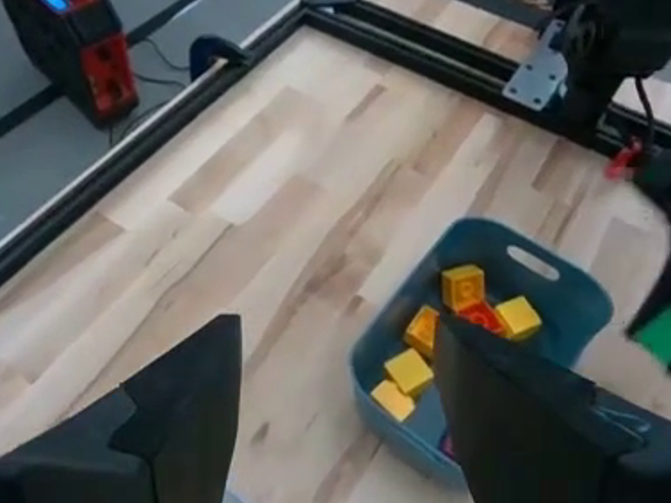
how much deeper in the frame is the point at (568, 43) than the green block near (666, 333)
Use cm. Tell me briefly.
29.9 cm more distance.
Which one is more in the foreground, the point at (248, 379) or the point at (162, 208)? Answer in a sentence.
The point at (248, 379) is nearer.
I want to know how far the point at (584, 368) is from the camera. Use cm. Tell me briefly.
About 52.9 cm.
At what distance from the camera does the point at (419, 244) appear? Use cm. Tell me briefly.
Depth: 58.9 cm.
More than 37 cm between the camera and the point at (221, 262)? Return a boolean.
True
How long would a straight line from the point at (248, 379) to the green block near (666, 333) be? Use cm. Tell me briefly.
Best guess: 30.7 cm.
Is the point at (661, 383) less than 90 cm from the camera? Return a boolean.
True
